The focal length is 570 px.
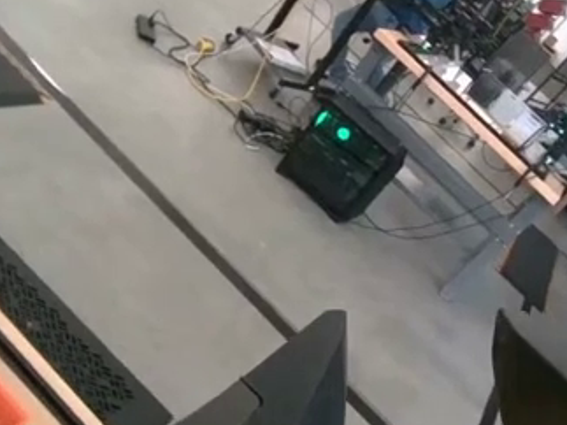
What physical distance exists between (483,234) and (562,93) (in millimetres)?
966

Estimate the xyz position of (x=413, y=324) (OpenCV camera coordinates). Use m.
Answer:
(0.652, 0.557, 2.740)

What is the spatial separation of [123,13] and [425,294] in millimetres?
2301

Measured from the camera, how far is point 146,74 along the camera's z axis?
3.017 m

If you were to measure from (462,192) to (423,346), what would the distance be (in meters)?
0.877

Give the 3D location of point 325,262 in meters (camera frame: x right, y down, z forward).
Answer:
(0.209, 0.239, 2.684)

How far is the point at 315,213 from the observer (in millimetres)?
2963

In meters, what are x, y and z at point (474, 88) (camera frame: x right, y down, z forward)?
(1.016, -0.656, 2.899)

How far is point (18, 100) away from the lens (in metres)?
2.319

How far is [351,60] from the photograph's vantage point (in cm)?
357.1

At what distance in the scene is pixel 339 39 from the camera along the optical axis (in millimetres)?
3573

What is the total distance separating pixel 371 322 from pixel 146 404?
1.709 m

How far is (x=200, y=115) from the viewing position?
9.938ft

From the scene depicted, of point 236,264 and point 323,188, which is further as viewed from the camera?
point 323,188

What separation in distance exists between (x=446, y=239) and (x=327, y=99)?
126.0 cm

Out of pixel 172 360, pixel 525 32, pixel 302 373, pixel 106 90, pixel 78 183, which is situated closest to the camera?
pixel 302 373

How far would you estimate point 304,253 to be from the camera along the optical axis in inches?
104.38

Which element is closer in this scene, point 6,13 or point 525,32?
point 6,13

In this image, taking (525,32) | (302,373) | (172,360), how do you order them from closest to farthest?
(302,373) → (172,360) → (525,32)

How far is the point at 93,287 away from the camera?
186.1 cm

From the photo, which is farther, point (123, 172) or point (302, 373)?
point (123, 172)

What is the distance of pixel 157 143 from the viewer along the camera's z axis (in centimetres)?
263.1

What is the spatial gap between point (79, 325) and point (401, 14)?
288.6 cm
